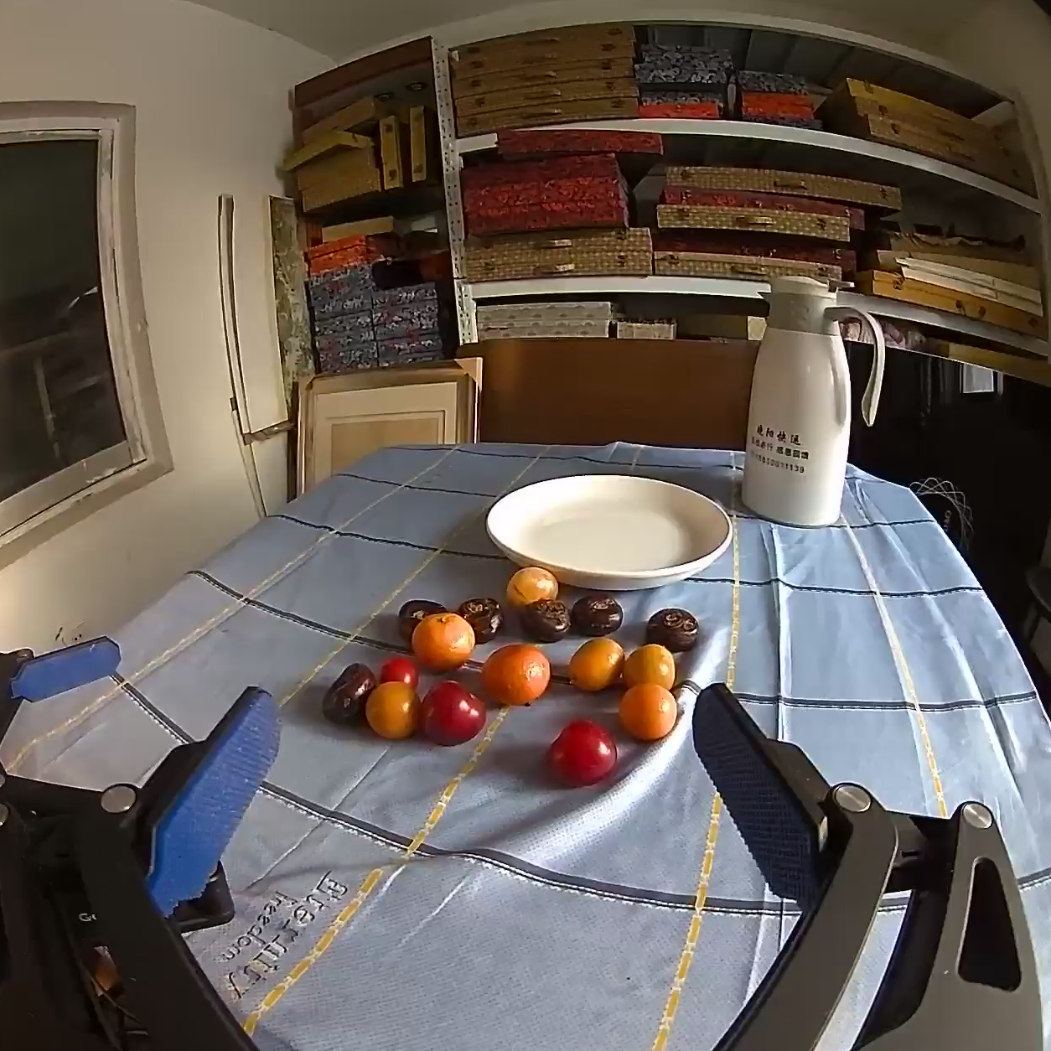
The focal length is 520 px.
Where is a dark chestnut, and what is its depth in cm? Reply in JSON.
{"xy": [598, 615], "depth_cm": 40.5}
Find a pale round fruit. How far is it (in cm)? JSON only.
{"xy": [593, 668], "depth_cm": 34.1}
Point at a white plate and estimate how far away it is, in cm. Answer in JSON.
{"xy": [598, 531], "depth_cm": 56.9}
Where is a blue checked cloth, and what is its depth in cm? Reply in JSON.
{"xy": [431, 903], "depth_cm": 20.9}
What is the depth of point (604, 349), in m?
1.333
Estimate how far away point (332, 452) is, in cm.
163.7
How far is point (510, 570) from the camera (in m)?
0.519
